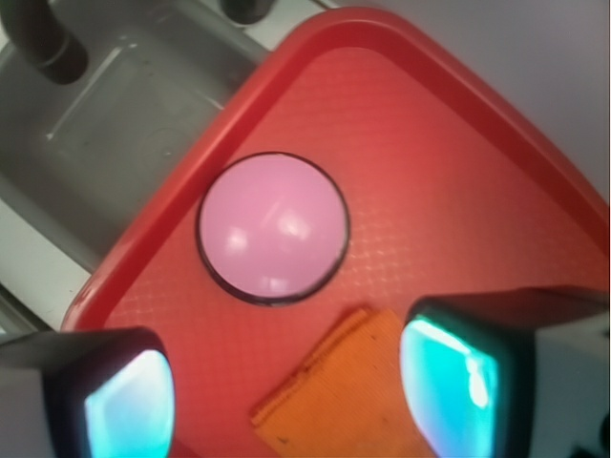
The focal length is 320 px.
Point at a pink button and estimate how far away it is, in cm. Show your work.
Position in the image: (273, 228)
Endpoints: (214, 182), (331, 275)
Apparent size = √((331 - 214)² + (275 - 182)²) = 149 px
Actual size ≈ 7.2 cm
Distance from the camera = focal length · actual size / apparent size = 320 · 7.2 / 149 = 15.5 cm
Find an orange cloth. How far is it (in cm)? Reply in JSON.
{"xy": [353, 402], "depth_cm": 17.0}
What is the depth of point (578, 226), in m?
0.192
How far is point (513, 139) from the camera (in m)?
0.184
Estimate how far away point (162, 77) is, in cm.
23.2
